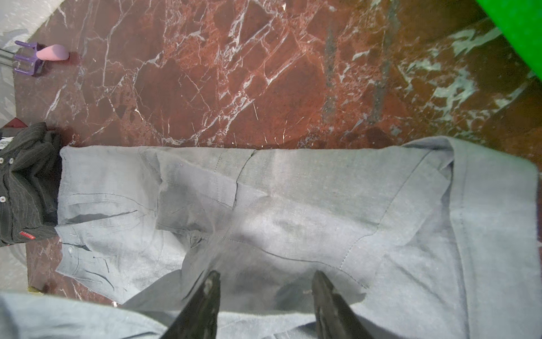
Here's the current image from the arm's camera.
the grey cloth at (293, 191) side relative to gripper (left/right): Right.
